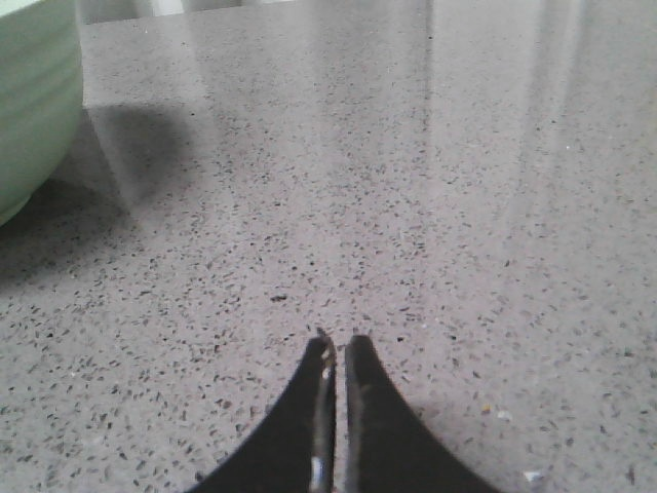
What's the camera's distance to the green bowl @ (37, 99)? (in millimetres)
209 millimetres
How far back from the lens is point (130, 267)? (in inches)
8.6 inches
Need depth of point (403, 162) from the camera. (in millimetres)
270 millimetres
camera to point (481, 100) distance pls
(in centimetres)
32.4 centimetres
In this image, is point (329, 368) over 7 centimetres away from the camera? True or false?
true
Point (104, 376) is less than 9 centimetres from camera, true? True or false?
false
